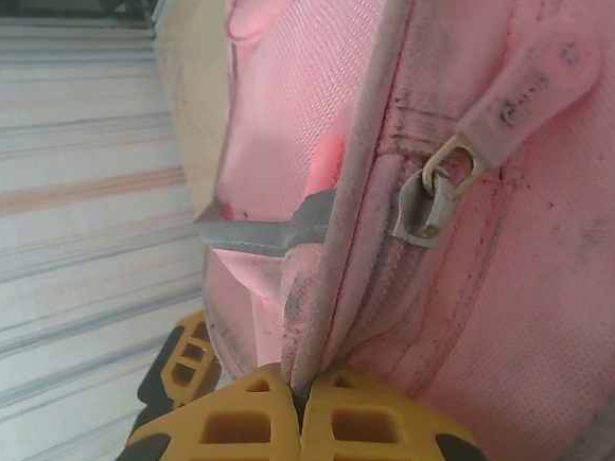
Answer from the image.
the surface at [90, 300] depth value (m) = 0.698
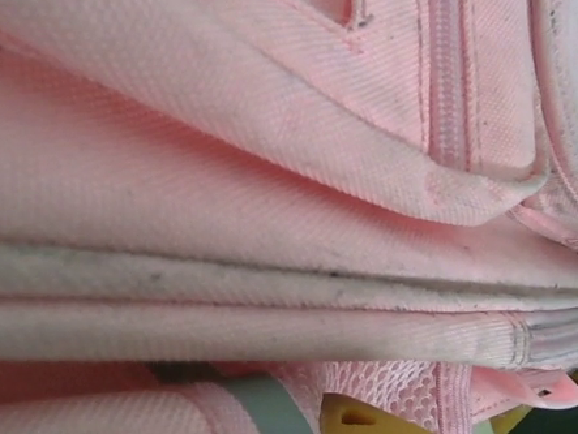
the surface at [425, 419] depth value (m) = 0.114
